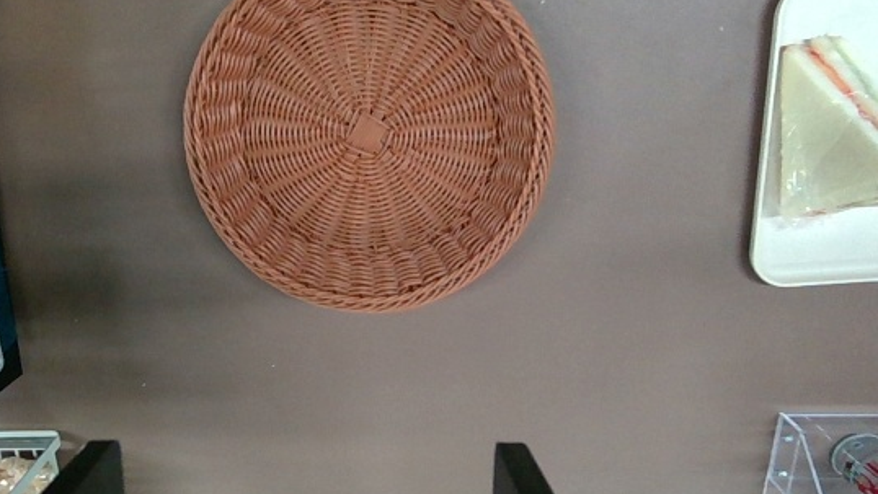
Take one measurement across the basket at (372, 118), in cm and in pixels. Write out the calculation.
Actual span ≈ 29.2 cm
Edges: (185, 125), (554, 125)
Span in the image = 554 − 185 = 369 px
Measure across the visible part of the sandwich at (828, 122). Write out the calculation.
Actual span ≈ 14.7 cm
Edges: (828, 36), (828, 212)
Span in the image = 212 − 36 = 176 px
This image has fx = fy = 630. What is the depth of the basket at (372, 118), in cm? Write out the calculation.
Depth = focal length × actual span ÷ span in the image = 630 × 29.2 ÷ 369 = 49.9 cm
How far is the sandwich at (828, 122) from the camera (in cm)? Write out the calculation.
Depth = focal length × actual span ÷ span in the image = 630 × 14.7 ÷ 176 = 52.6 cm
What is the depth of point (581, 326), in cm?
59.5
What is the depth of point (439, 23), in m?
0.508
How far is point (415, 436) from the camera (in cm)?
63.9
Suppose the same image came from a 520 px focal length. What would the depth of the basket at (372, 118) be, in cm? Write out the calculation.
Depth = focal length × actual span ÷ span in the image = 520 × 29.2 ÷ 369 = 41.1 cm
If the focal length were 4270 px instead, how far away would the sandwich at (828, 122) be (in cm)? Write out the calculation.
Depth = focal length × actual span ÷ span in the image = 4270 × 14.7 ÷ 176 = 356.6 cm
